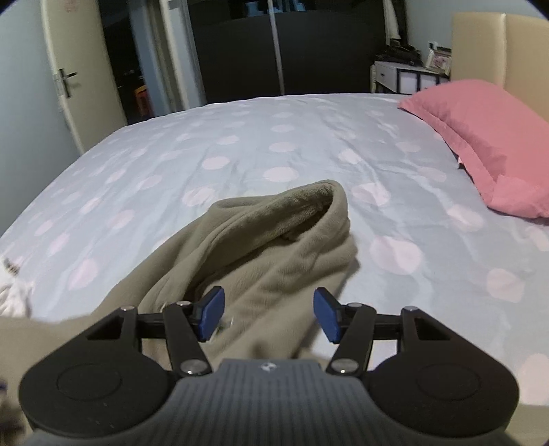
The spot at [146, 83] and the spot at [338, 155]: which of them is farther from the lens? the spot at [146, 83]
The spot at [414, 125] and the spot at [320, 40]: which of them is farther from the lens? the spot at [320, 40]
The spot at [137, 32] and the spot at [407, 285]: which of them is farther from the lens? the spot at [137, 32]
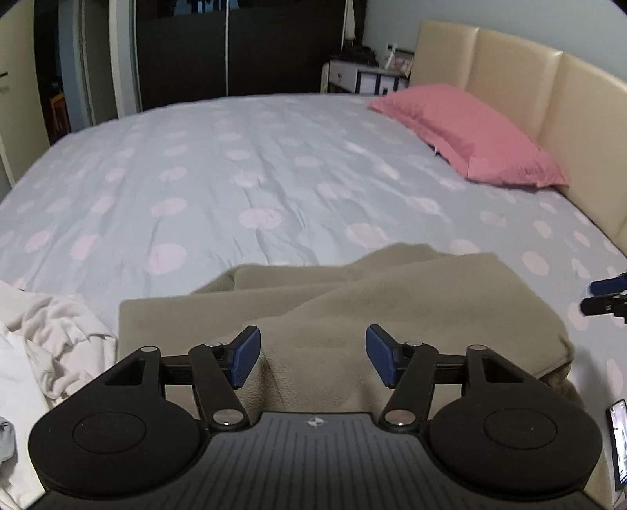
The spot at [483, 313] and the spot at [337, 58]: which of them is farther from the lens? the spot at [337, 58]
The spot at [409, 316] and the spot at [317, 347]: which of them is farther from the lens? the spot at [409, 316]
The spot at [410, 210] and the spot at [115, 113]: which of them is farther from the lens? the spot at [115, 113]
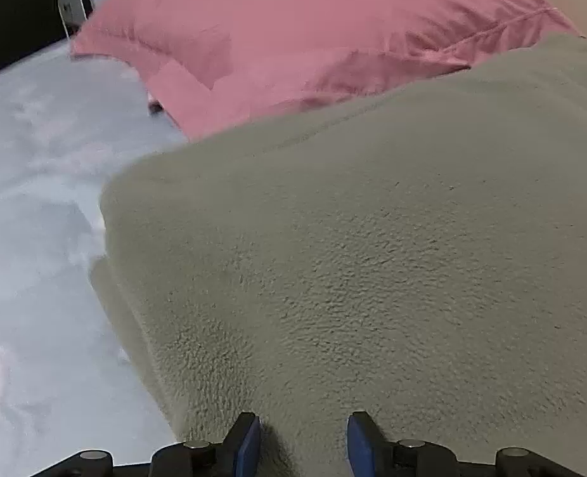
The spot at [75, 203] and the spot at [65, 71]: which of them is farther from the lens? the spot at [65, 71]
The spot at [165, 161] and the spot at [305, 3]: which of them is farther from the lens? the spot at [305, 3]
The spot at [461, 338] and the spot at [430, 176]: which of them is farther from the lens? the spot at [430, 176]
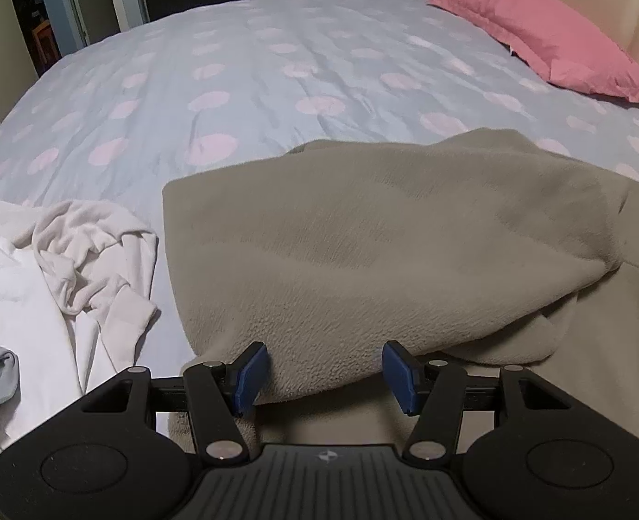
The spot at [70, 131] and the spot at [236, 295]: which of them is farther from the lens? the spot at [70, 131]
The spot at [395, 355] and the spot at [543, 321]: which of them is farther from the lens? the spot at [543, 321]
The spot at [393, 379] and the spot at [156, 516]: which of them is farther from the lens? the spot at [393, 379]
